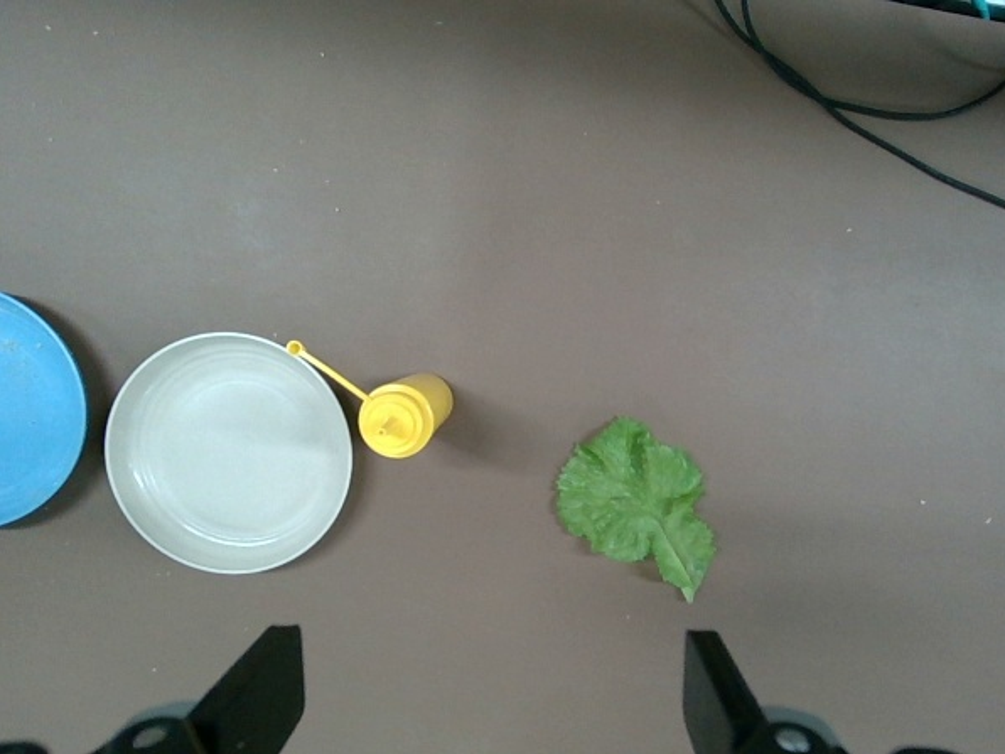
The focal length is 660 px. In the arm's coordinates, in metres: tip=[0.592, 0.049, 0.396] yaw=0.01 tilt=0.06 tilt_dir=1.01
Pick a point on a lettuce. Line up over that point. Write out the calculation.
Lettuce: pixel (629, 490)
Where the gripper would land: (509, 447)
Error right in the image ~ 0.102 m
Error up in the image ~ -0.037 m
Image right, in the arm's axes = (cos(yaw), sin(yaw)) = (cos(0.01), sin(0.01)) = (1.000, 0.010)
Image up, in the arm's axes = (-sin(yaw), cos(yaw)) = (-0.010, 1.000)
Move = error right * image right + error up * image up = 0.102 * (1.000, 0.010) + (-0.037) * (-0.010, 1.000) = (0.102, -0.036) m
Target = tip + move = (0.592, 0.049) + (0.102, -0.036) = (0.694, 0.013) m
Length of the move = sqrt(0.102**2 + (-0.036)**2) = 0.108 m
Already lined up (within 0.02 m)? 0.108 >= 0.02, so no
